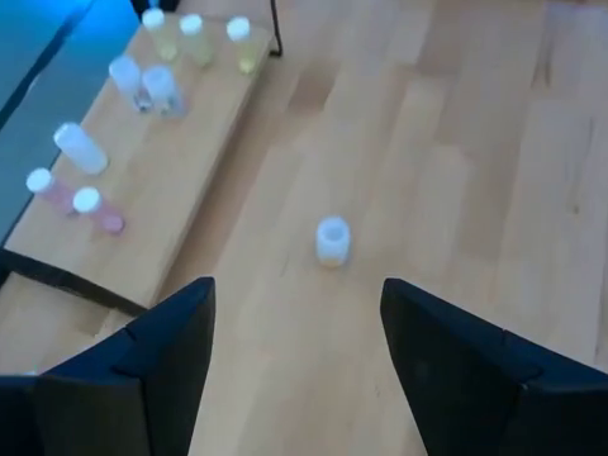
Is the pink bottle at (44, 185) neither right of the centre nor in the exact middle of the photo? yes
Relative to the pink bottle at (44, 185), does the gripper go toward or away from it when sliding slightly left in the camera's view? toward
